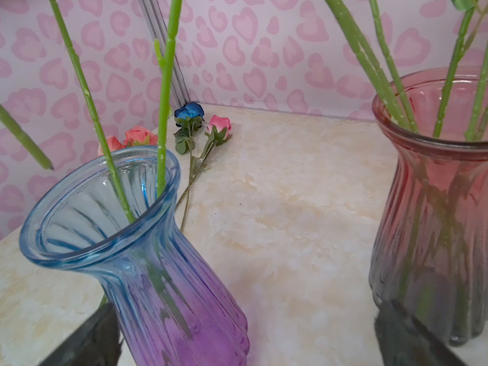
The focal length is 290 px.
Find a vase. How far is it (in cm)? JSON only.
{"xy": [182, 317], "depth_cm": 21.5}
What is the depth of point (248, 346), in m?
0.29
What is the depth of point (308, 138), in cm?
58.9
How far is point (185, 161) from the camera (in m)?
0.63
